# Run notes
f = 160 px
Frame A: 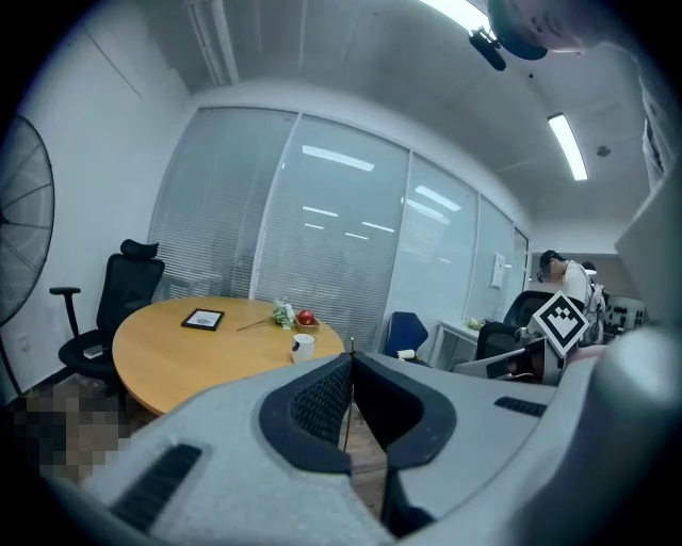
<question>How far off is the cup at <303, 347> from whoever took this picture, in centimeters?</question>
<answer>48.1 cm</answer>
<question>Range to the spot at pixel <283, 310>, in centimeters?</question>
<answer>78.7 cm</answer>
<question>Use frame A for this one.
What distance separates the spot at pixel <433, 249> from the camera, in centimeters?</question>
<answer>143.3 cm</answer>
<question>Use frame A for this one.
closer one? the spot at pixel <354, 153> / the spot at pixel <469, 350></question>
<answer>The spot at pixel <354, 153></answer>
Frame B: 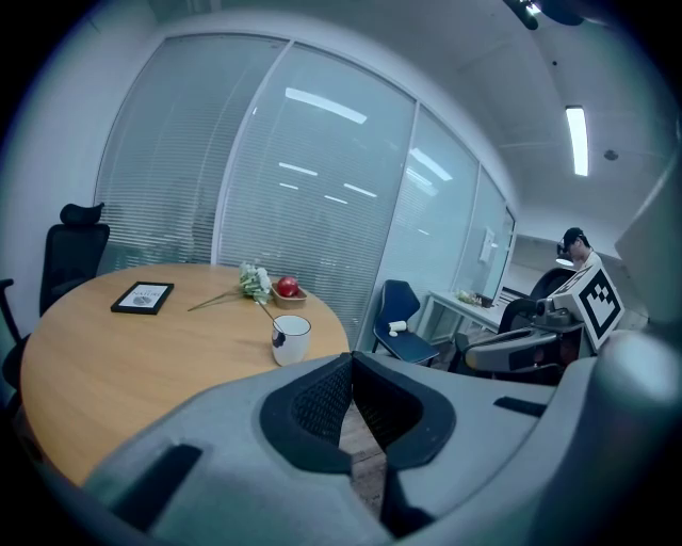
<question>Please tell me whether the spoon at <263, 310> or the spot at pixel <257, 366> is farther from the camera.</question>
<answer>The spoon at <263, 310></answer>
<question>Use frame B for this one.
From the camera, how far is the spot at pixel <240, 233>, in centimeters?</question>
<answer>79.7 cm</answer>
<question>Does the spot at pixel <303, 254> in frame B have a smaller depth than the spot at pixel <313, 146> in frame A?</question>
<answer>Yes</answer>
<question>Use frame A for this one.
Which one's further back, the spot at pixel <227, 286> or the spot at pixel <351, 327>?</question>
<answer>The spot at pixel <351, 327></answer>
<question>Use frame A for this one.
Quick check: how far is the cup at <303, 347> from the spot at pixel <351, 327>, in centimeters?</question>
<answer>86.8 cm</answer>
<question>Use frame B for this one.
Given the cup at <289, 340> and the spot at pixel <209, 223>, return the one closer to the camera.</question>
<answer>The cup at <289, 340></answer>
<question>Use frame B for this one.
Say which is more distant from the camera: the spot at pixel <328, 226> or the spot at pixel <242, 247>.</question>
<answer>The spot at pixel <328, 226></answer>
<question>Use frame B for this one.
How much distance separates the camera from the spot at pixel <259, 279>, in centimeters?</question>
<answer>54.0 cm</answer>
